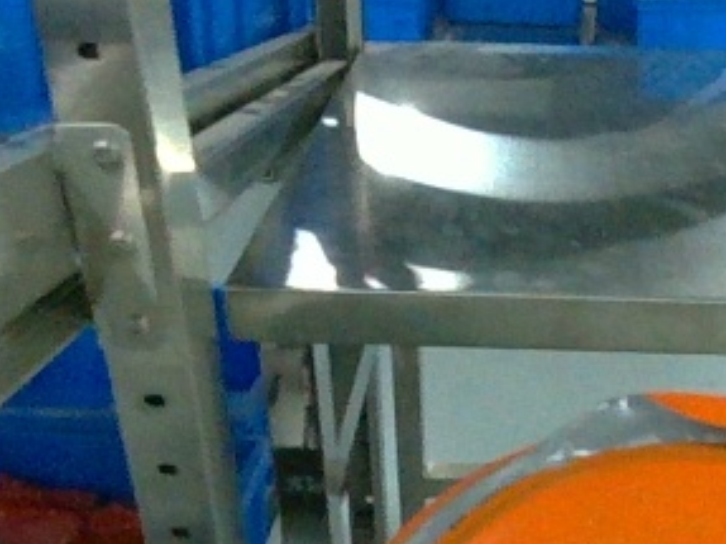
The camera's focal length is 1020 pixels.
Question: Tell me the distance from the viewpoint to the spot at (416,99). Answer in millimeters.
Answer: About 999 mm

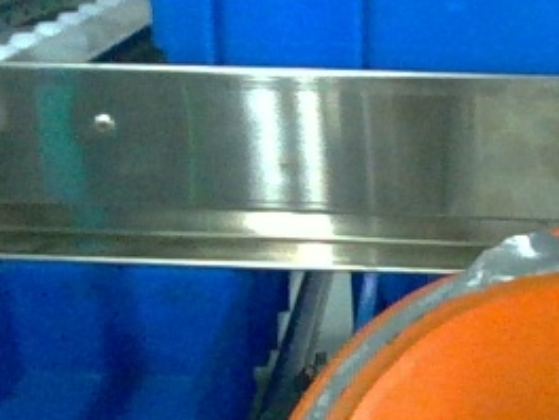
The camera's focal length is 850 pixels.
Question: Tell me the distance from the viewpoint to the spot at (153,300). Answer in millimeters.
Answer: About 1070 mm

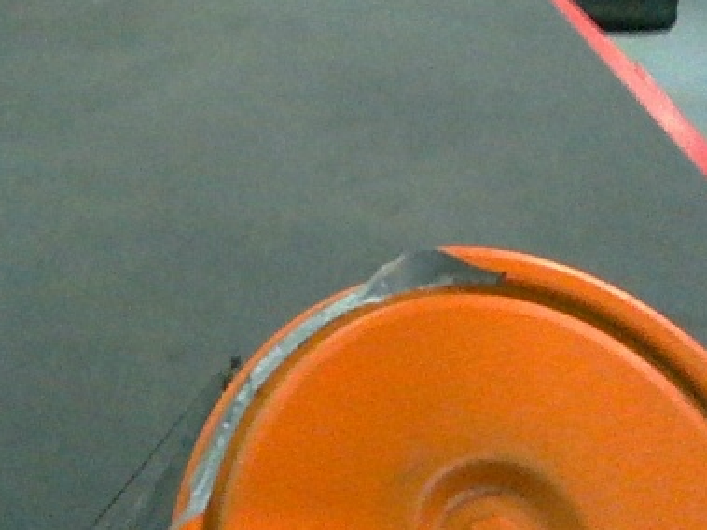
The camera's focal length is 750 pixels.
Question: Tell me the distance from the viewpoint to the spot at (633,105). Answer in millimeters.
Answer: About 782 mm

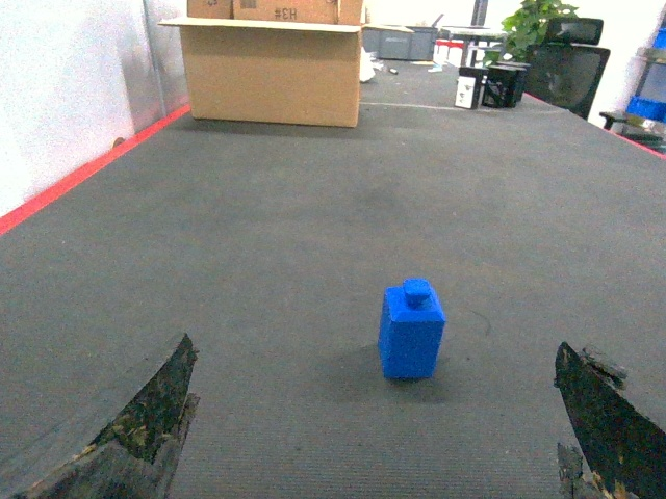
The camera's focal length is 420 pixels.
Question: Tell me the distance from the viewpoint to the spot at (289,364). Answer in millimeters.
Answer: About 389 mm

